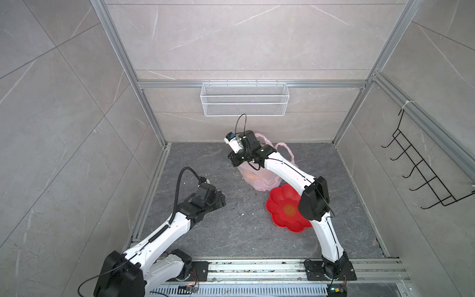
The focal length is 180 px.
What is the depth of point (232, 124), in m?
1.16
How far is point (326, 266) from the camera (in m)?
0.67
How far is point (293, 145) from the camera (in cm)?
121.9
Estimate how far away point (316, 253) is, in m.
0.80
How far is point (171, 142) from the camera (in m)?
1.25
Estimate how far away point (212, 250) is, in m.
0.80
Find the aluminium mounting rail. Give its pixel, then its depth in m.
(368, 271), 0.765 m
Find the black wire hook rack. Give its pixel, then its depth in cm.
(416, 161), 71.1 cm
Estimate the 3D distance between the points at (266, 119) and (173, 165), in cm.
64.2
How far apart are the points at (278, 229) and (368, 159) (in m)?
0.59
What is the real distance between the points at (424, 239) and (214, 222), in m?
0.85
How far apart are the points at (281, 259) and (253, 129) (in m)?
0.75
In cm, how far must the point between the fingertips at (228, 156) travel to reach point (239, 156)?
12.3
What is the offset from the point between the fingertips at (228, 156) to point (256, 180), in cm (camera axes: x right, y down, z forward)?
14.9, 12.6, 7.3
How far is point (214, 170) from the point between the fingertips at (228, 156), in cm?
21.5
